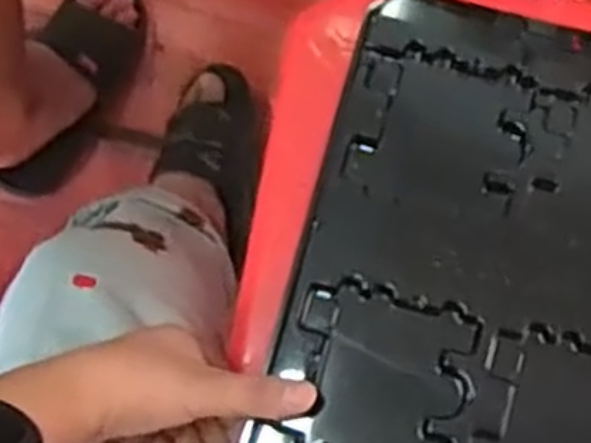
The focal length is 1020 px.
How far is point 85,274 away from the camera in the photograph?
2.110 ft

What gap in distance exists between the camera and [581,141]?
54.6cm

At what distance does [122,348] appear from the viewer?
1.644 ft

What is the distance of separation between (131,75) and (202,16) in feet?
0.337

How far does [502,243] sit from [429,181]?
5.2 cm

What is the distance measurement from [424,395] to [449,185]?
0.373 ft

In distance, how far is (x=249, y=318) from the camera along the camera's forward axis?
0.588m

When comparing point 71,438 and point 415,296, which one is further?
point 415,296

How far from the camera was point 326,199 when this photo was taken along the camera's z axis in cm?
54.9

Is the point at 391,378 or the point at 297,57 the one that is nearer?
the point at 391,378

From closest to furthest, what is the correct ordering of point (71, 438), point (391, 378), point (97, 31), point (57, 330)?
1. point (71, 438)
2. point (391, 378)
3. point (57, 330)
4. point (97, 31)

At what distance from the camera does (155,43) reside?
1174mm

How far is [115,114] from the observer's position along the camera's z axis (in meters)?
1.169

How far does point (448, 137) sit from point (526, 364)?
130mm

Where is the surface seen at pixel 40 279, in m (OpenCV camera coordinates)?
(-0.156, 0.036, 0.660)

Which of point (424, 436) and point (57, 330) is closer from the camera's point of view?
point (424, 436)

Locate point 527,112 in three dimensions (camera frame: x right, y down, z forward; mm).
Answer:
(127, -60, 551)

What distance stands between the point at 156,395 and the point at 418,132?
0.196 m

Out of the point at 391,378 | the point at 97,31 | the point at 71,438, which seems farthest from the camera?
the point at 97,31

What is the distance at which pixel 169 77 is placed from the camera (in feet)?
3.866

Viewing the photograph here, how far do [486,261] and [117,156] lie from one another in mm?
716

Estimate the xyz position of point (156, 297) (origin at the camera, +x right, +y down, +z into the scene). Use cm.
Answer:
(-8.5, 4.8, 65.3)

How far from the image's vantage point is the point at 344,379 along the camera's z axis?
20.56 inches
